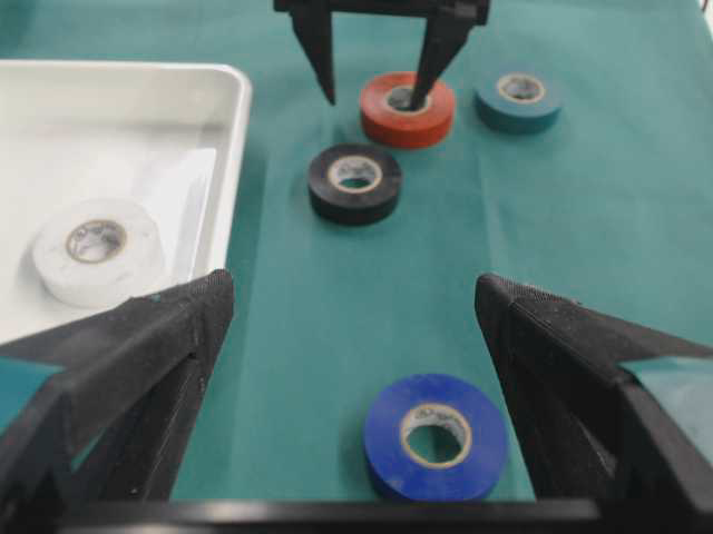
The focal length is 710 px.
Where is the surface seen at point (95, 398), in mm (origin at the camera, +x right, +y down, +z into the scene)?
(-34, 18, 94)

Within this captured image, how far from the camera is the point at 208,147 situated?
53.7cm

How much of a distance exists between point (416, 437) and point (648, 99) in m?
0.377

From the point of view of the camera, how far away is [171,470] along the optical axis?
12.8cm

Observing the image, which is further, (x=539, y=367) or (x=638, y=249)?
(x=638, y=249)

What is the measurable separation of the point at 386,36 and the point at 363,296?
296mm

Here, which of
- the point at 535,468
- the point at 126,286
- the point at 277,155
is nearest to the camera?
the point at 535,468

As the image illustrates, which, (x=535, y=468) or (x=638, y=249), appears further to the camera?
(x=638, y=249)

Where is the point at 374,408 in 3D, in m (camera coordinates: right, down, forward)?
(0.015, 0.080, 0.381)

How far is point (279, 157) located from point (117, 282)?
16.4 cm

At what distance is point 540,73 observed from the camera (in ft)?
1.918

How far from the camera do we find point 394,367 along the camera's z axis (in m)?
0.418

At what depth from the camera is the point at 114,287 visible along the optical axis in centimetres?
42.9

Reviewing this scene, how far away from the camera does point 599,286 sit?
0.460 meters

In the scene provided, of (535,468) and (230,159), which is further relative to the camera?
(230,159)

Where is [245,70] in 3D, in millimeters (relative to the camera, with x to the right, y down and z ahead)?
(-86, -162, 602)

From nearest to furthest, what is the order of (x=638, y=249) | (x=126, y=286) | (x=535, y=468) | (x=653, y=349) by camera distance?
1. (x=653, y=349)
2. (x=535, y=468)
3. (x=126, y=286)
4. (x=638, y=249)

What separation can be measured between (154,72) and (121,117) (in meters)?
0.046

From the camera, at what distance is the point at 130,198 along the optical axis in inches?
19.66

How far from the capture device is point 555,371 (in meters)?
0.119

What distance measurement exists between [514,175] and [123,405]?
1.508 feet

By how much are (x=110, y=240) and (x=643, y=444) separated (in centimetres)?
41.2

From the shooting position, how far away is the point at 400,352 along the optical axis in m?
0.425
